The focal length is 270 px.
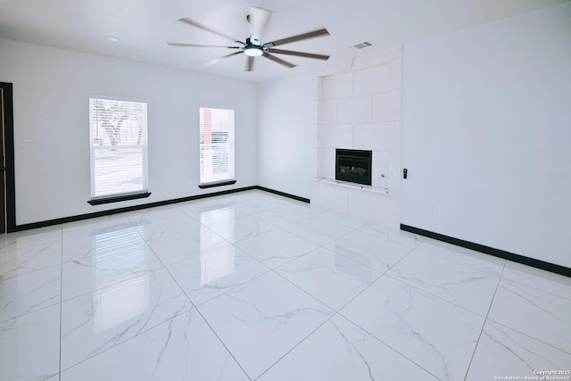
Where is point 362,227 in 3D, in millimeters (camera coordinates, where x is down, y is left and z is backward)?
(610, -1286, -4484)

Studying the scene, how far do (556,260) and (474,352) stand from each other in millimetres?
2022

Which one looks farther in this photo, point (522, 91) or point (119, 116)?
point (119, 116)

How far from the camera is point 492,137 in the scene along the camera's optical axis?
3275mm

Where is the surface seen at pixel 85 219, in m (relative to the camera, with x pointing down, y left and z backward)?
(0.52, 3.51, -4.71)

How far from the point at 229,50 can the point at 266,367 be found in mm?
4398

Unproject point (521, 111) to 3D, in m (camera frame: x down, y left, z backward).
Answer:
(-0.90, -2.67, -3.05)

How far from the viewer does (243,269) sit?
118 inches

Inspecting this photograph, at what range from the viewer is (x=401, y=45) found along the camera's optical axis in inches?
158

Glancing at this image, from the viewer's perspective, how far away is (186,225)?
4.45m

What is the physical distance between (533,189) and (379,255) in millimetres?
1856

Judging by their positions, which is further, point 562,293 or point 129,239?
point 129,239

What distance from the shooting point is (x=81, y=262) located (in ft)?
10.2

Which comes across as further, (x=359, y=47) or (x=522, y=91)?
(x=359, y=47)

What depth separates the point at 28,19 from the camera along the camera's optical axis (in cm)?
318

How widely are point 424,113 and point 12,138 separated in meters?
6.04

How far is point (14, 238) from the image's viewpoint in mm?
3828

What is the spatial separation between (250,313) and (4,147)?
4.48 meters

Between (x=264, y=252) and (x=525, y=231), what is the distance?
3.09 meters

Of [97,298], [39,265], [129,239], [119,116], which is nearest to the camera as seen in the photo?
[97,298]

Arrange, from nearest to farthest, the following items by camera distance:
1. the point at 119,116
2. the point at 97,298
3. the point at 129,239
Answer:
the point at 97,298 → the point at 129,239 → the point at 119,116

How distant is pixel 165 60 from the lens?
4844 mm

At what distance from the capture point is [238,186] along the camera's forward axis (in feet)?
22.9
